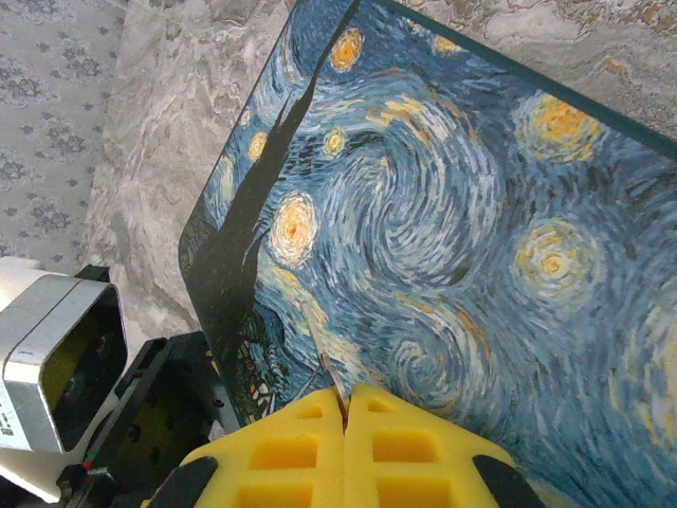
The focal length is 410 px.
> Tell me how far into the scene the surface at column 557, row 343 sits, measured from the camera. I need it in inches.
Somewhere near 3.0 inches.
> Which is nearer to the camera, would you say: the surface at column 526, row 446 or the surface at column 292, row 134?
I'd say the surface at column 526, row 446.
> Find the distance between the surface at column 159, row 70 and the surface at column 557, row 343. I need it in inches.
19.0 inches
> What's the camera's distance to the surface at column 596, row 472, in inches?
It's 2.7 inches away.
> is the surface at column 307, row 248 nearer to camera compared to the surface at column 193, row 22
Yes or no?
Yes
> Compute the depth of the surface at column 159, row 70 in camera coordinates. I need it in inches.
Depth: 17.3 inches.
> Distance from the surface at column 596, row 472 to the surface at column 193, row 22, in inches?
Straight line: 17.9 inches.
